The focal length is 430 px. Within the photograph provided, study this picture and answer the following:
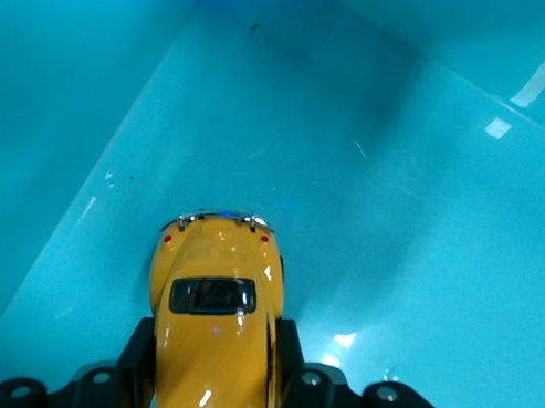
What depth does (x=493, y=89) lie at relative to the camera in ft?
0.553

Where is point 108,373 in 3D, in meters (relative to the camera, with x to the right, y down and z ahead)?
(-0.046, 0.047, 0.118)

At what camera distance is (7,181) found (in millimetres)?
136

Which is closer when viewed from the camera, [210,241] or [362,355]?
[210,241]

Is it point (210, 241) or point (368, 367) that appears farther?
point (368, 367)

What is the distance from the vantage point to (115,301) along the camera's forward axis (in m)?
0.183

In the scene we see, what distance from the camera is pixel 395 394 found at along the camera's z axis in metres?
0.109

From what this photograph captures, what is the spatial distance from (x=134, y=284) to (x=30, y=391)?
3.01 inches

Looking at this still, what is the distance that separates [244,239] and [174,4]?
93mm

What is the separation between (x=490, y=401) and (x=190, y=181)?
149 mm

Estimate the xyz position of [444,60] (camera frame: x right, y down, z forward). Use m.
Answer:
(0.068, -0.057, 0.169)

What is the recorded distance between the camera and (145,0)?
0.142m

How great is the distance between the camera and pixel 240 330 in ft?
0.432

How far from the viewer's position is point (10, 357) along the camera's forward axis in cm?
18.1

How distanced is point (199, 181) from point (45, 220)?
0.064 metres

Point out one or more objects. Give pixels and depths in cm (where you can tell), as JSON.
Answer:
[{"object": "bin floor", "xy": [335, 176]}, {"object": "car", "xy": [217, 337], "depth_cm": 13.1}]

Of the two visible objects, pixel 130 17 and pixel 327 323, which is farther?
pixel 327 323

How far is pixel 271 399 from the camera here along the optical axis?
0.452 ft
